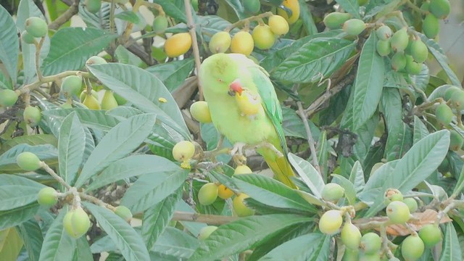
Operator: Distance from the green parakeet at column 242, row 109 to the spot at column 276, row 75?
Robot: Around 0.26 meters.
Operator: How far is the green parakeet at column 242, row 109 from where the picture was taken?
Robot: I'd say 1.78 meters.
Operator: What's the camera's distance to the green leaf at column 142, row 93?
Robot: The camera is 1.69 meters from the green leaf at column 142, row 93.
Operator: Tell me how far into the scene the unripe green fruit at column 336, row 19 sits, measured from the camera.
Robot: 2.11 meters from the camera.
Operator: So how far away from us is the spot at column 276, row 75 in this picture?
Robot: Approximately 2.03 meters.
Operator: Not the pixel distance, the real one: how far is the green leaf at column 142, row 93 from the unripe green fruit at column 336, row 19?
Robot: Close to 0.54 meters.
